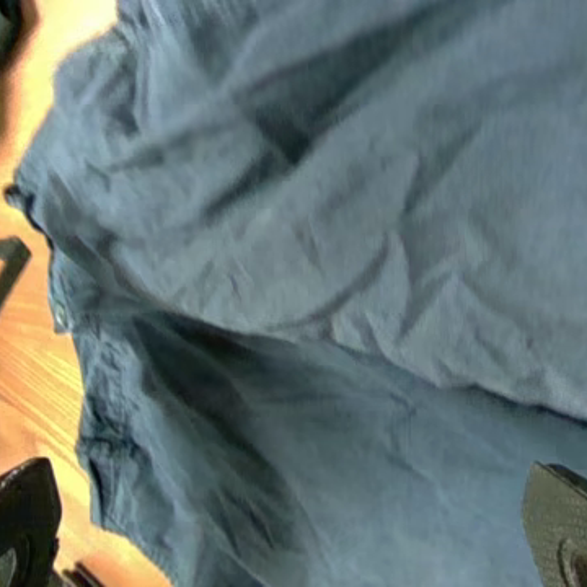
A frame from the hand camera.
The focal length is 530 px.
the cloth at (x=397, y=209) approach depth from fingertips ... 0.081 meters
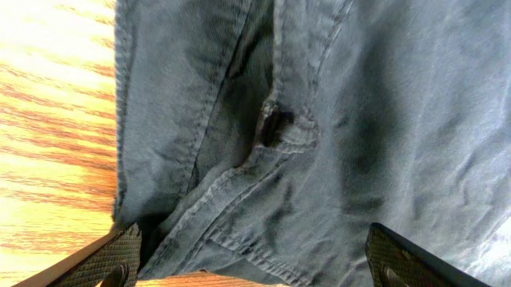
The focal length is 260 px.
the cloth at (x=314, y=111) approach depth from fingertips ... 0.039 meters
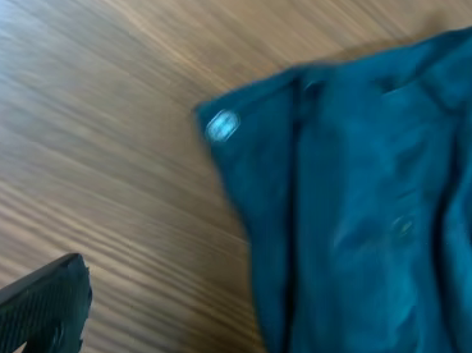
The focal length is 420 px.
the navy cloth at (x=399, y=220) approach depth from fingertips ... 0.227 meters
